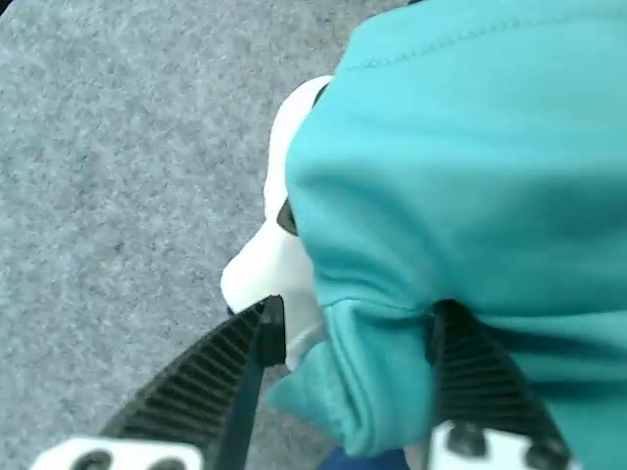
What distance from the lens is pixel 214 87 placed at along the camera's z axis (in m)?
0.195

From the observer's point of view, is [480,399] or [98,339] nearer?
[480,399]

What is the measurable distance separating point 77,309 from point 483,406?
0.167m

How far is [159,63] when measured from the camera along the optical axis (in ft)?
0.659

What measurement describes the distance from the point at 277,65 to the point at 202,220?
0.248ft

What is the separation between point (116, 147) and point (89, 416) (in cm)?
11.4

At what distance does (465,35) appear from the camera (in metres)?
0.108

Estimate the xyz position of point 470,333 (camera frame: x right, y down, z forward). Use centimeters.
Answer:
(3.8, 2.3, 10.6)

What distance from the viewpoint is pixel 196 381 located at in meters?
0.094

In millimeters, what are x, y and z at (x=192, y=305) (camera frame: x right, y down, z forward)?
(-49, 28, 183)

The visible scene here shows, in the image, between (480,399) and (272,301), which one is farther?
(272,301)

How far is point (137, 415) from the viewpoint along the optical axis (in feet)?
0.275

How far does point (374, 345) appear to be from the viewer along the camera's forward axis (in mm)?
115

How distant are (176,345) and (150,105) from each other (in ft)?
0.347

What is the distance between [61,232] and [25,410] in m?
0.075

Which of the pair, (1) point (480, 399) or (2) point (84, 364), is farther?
(2) point (84, 364)

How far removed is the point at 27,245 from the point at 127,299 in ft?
0.172

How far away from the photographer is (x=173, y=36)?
0.202 meters

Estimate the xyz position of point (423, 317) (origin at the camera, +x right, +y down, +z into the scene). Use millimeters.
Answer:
(29, 22, 117)

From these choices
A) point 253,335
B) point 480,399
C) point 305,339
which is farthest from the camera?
point 305,339

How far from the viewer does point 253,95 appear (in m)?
0.193

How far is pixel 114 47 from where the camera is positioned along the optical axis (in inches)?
8.05

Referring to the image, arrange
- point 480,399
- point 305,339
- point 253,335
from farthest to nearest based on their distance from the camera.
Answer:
point 305,339 > point 253,335 > point 480,399
